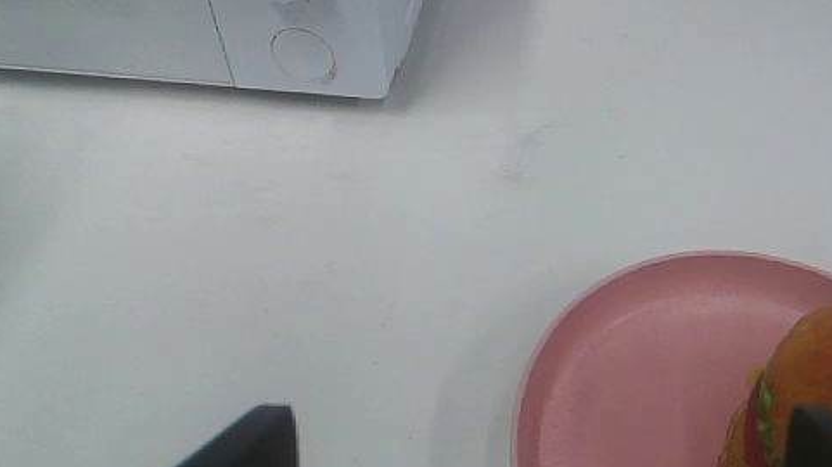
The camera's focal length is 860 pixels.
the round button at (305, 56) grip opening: 3.4 centimetres
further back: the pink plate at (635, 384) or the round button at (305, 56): the round button
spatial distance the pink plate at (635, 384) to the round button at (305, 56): 26.9 centimetres
